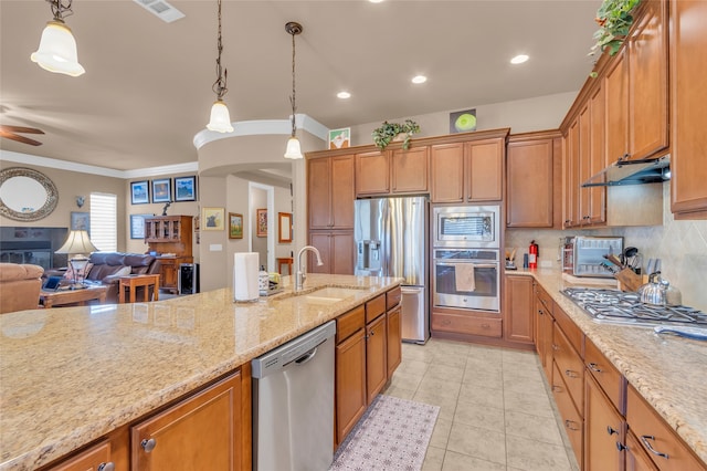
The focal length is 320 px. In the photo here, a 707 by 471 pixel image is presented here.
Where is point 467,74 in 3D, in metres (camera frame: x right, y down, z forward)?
(1.20, -1.68, 3.30)

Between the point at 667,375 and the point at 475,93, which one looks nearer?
the point at 667,375

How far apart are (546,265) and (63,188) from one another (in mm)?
9496

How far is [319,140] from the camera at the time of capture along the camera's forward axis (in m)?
4.77

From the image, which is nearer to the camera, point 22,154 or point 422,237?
point 422,237

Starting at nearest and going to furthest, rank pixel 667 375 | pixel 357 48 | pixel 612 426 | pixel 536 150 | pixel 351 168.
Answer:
pixel 667 375
pixel 612 426
pixel 357 48
pixel 536 150
pixel 351 168

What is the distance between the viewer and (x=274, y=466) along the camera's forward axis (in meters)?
1.20

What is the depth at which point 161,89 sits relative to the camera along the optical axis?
12.0ft

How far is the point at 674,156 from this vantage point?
1.25 metres

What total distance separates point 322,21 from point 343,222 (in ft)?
7.64

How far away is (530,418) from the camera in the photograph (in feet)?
7.30

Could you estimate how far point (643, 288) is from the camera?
178 cm

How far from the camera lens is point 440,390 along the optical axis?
2.64m

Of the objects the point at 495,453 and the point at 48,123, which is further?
the point at 48,123

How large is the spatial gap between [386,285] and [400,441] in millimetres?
1030

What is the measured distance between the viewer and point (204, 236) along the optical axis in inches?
231

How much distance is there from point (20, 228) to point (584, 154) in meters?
9.45

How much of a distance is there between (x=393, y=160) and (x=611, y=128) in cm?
231

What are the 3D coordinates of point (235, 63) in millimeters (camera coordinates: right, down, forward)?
(-1153, -1683, 3090)

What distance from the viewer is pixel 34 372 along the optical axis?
2.93 feet

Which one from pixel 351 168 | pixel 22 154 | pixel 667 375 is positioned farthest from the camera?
pixel 22 154

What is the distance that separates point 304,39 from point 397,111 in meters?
1.83

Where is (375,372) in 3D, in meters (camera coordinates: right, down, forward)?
(0.15, 0.97, 2.23)
